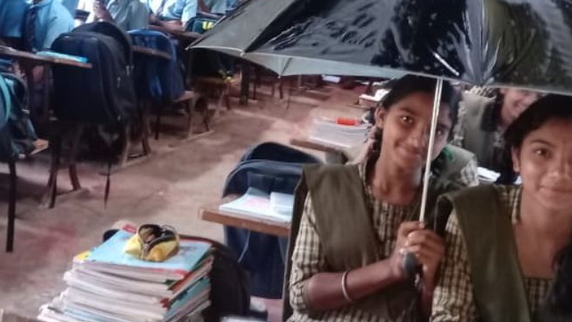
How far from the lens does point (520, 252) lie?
1.74 metres

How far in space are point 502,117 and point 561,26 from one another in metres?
1.78

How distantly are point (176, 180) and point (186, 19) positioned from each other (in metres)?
2.28

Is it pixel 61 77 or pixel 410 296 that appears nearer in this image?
pixel 410 296

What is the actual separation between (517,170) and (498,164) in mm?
1611

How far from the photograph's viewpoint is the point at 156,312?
157 cm

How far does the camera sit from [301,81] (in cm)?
1035

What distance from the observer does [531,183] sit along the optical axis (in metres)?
1.70

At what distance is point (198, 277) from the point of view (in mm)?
1689

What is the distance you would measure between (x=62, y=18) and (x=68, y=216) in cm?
142

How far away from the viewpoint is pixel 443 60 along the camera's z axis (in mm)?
1406

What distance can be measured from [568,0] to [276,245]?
136 cm

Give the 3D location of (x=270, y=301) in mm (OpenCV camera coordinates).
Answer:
(-44, 403, 2372)

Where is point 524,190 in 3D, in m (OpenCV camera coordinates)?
(0.52, 0.06, 1.77)

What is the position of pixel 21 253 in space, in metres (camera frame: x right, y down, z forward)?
(-1.24, 0.43, 3.87)

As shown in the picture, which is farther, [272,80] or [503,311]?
[272,80]

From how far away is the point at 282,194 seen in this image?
2.53 m

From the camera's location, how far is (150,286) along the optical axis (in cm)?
158

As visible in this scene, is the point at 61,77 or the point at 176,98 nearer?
the point at 61,77

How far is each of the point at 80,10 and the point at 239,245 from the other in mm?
4836

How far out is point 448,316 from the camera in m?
1.70

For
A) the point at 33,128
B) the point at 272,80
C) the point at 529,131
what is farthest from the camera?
the point at 272,80

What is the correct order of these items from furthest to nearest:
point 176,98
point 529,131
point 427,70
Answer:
point 176,98 > point 529,131 > point 427,70
